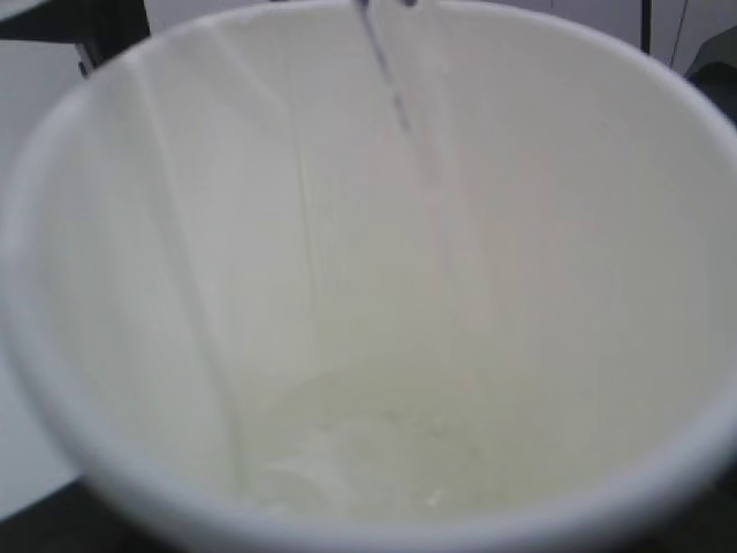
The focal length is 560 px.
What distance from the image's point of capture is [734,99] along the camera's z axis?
1.149 feet

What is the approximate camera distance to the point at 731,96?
0.352 meters
